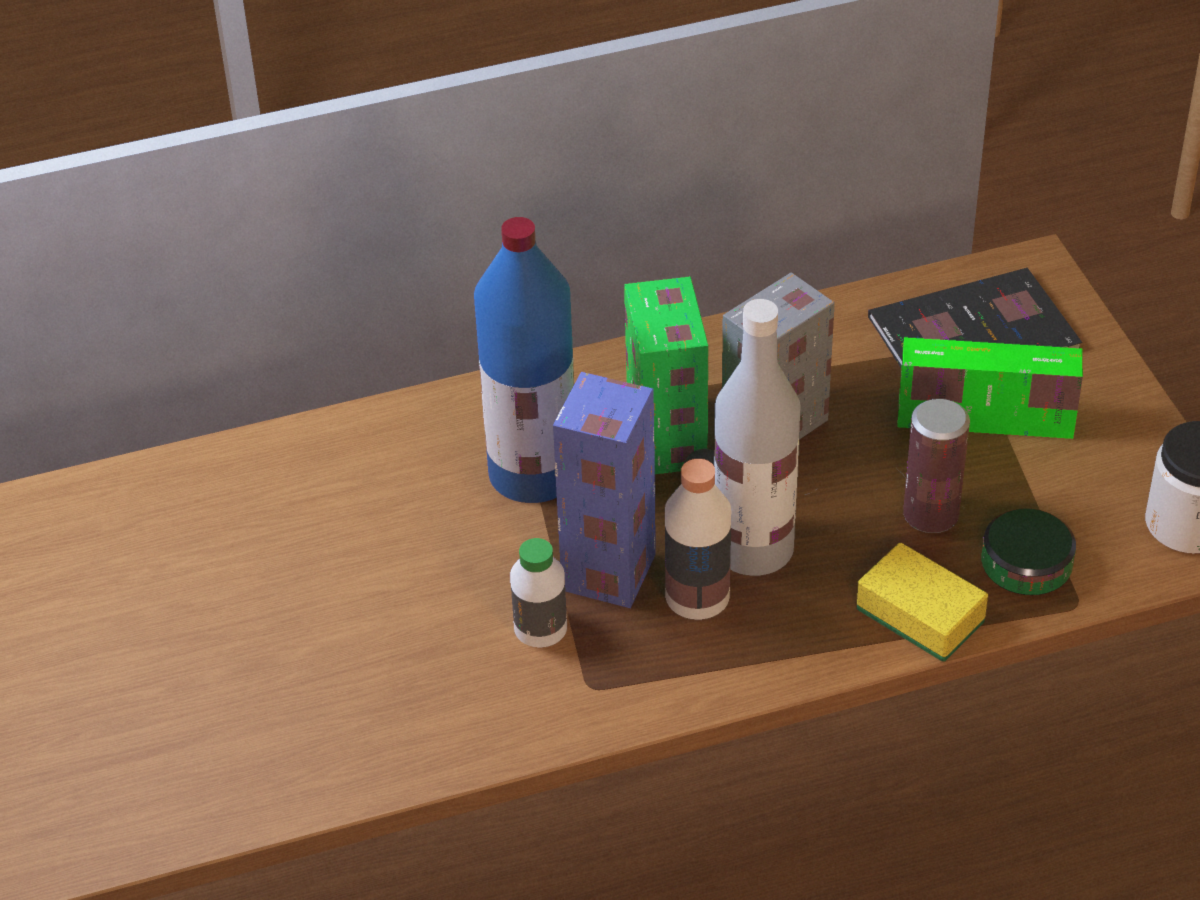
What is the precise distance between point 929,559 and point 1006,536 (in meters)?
0.080

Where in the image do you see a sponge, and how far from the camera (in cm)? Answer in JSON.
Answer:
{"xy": [921, 601], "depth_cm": 225.9}

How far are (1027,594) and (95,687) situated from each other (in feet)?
2.817

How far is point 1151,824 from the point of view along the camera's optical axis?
121.19 inches

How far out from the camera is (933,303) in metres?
2.581

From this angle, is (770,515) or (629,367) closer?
(770,515)

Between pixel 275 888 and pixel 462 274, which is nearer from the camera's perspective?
pixel 462 274

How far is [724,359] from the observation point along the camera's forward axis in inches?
94.34

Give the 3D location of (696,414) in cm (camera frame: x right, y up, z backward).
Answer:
(9.2, 3.4, -238.3)

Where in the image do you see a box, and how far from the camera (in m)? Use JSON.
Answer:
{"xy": [605, 488], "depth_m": 2.208}

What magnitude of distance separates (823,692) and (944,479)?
23.6 cm

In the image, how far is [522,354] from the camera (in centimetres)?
227.0

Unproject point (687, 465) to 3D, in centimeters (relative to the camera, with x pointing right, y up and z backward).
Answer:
(7.8, -1.4, -221.0)

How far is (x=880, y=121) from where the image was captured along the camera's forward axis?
9.081ft

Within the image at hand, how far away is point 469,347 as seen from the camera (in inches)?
110.64

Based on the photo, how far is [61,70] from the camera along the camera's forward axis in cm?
421.6

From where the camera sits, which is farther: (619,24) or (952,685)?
(619,24)

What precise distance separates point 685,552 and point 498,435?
0.235 metres

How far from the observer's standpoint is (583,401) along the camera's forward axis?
219.4 cm
